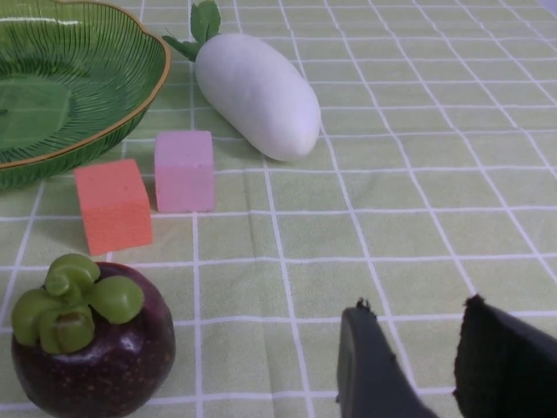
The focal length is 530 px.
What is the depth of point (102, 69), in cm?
42.5
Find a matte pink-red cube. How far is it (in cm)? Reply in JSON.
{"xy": [184, 151], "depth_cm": 30.0}
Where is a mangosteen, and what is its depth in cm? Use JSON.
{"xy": [94, 334], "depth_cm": 19.2}
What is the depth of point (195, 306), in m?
0.27
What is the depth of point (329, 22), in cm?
51.0
